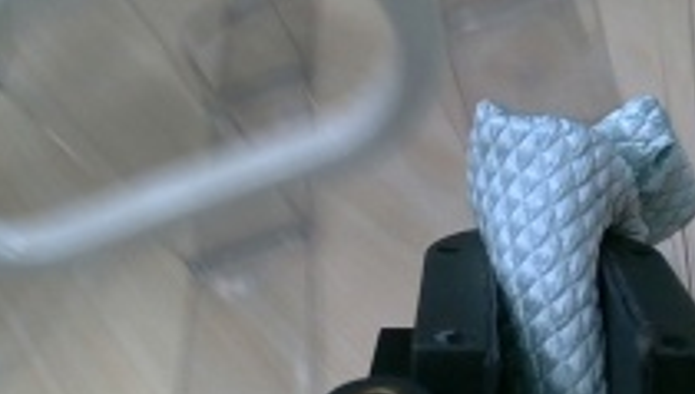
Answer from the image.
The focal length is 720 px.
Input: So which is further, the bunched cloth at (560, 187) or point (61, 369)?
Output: Point (61, 369), it's more distant.
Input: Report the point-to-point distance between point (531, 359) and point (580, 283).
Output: I get 0.4 inches.
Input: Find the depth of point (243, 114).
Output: Around 11.5 inches.
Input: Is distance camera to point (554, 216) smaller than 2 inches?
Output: no
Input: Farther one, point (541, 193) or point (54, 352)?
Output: point (54, 352)
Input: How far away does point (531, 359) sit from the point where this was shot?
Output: Its depth is about 3.2 inches.
